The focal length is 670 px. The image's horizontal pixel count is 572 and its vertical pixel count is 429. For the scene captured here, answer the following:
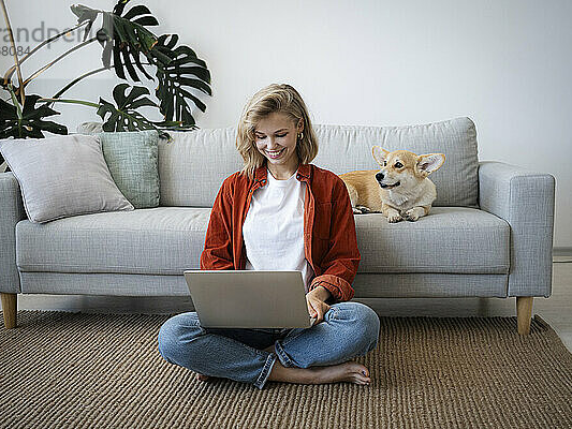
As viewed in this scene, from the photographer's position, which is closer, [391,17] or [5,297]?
[5,297]

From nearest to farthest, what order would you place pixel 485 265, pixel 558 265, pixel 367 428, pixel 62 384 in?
pixel 367 428 < pixel 62 384 < pixel 485 265 < pixel 558 265

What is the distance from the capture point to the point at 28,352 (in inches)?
89.1

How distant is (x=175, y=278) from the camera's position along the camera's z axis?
8.07 ft

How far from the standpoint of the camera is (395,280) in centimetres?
242

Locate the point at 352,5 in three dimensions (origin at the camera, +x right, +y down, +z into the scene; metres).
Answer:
(0.37, -1.15, 3.70)

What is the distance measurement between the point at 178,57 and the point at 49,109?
0.97 meters

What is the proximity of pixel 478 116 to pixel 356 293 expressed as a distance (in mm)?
1743

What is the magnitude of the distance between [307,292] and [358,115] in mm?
1973

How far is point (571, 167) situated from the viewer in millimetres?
3772

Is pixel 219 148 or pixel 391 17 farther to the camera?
pixel 391 17

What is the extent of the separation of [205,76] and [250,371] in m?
2.22

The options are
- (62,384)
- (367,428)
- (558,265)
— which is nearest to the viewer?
(367,428)

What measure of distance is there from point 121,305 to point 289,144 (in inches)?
52.0

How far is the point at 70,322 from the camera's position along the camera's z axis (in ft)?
8.56

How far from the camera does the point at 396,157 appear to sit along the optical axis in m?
2.51

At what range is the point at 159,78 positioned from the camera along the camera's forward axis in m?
3.65

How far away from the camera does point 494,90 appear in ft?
12.2

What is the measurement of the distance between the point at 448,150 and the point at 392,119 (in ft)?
3.17

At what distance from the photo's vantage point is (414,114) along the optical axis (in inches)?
148

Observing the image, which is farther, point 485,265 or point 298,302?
point 485,265

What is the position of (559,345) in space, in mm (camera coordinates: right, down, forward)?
(920, 442, 2275)

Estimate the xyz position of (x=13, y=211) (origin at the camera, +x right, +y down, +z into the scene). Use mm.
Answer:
(-1023, -10, 2499)
